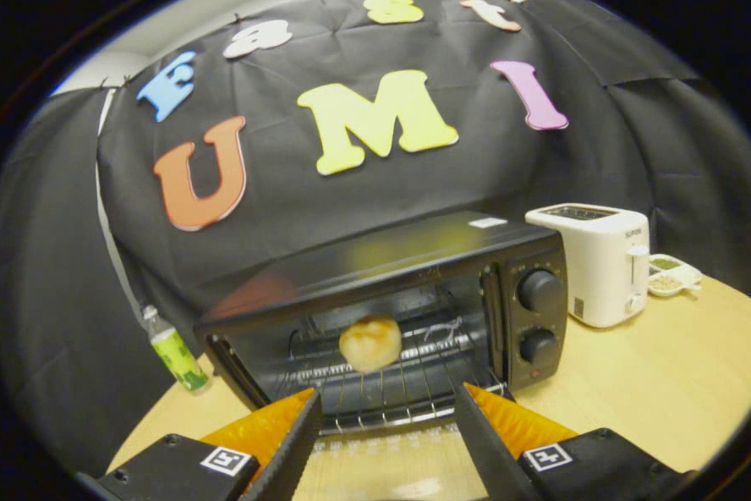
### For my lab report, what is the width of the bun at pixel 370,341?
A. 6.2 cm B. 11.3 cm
A.

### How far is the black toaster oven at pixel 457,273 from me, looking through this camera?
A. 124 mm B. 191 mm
B.

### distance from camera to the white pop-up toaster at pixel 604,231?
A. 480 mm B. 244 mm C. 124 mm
B.

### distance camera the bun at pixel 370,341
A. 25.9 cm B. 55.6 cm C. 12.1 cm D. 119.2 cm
A.

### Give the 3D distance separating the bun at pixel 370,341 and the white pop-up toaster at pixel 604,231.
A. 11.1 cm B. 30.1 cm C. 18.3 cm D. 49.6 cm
B.

